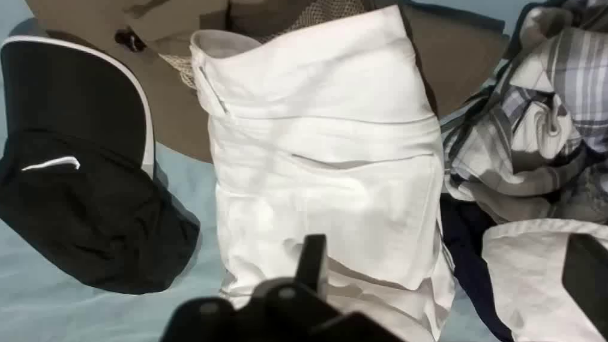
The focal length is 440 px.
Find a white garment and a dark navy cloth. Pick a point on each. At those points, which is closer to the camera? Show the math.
White garment: pixel (325, 142), depth ≈ 34.8 cm
Dark navy cloth: pixel (467, 220), depth ≈ 44.7 cm
Comparison: 34.8 < 44.7
Closer: white garment
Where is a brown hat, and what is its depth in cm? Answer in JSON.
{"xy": [157, 16], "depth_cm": 31.8}
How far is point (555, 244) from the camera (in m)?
0.323
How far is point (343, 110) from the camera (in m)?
0.334
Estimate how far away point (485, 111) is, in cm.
39.2
